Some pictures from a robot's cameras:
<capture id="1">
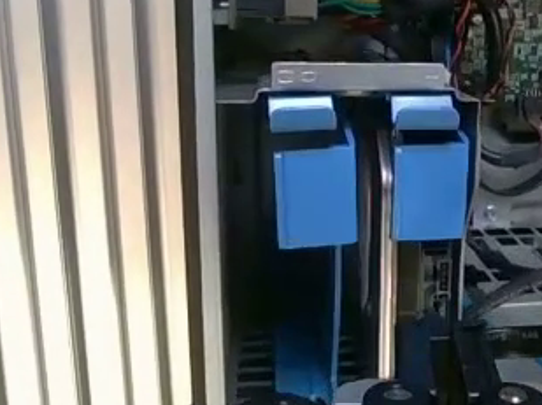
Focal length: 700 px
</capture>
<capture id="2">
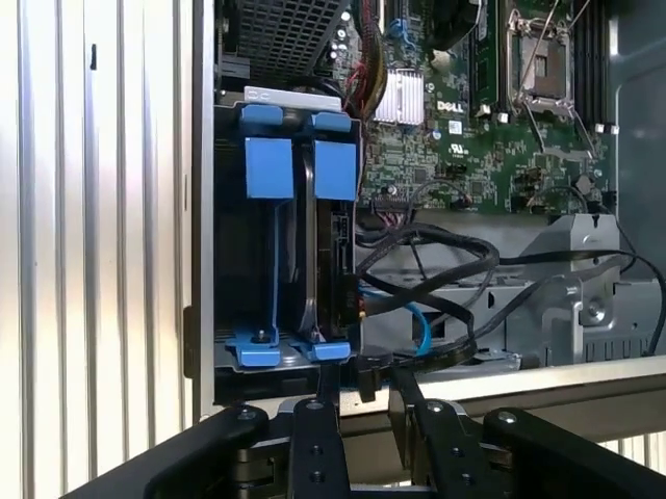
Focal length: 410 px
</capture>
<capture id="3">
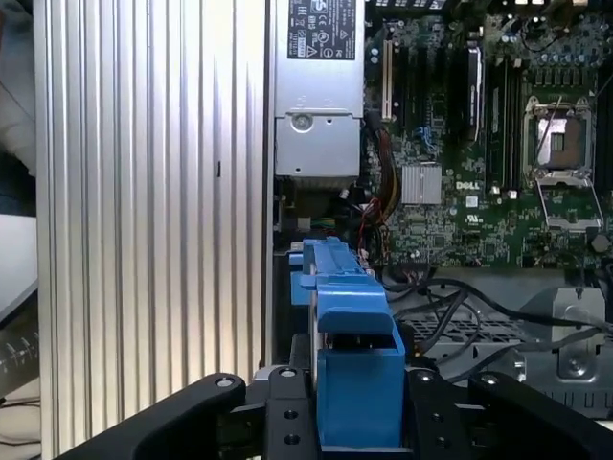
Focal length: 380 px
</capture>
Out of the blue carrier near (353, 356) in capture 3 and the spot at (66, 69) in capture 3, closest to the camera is the blue carrier near (353, 356) in capture 3.
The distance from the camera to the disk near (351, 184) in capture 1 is 18 cm.
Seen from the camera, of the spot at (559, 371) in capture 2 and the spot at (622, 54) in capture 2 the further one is the spot at (622, 54) in capture 2.
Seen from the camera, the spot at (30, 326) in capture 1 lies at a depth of 36 cm.
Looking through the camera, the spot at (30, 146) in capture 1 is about 33 cm away.
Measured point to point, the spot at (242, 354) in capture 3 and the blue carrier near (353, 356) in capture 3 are 38 cm apart.
